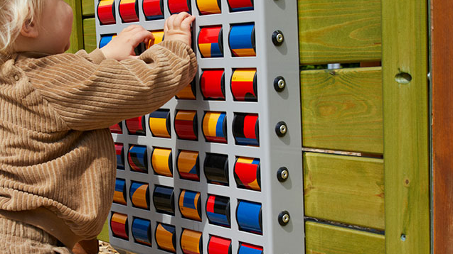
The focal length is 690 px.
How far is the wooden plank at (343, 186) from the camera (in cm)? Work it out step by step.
Opposite edges: (304, 190), (384, 190)
Physical span ≈ 15.1 cm
Span in the image = 384 − 304 = 80 px
Depth = focal length × physical span / span in the image = 690 × 15.1 / 80 = 130.2 cm
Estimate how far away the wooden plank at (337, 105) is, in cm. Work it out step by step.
Opposite edges: (342, 68), (342, 151)
Physical span ≈ 15.4 cm
Span in the image = 151 − 68 = 83 px
Depth = focal length × physical span / span in the image = 690 × 15.4 / 83 = 128.0 cm
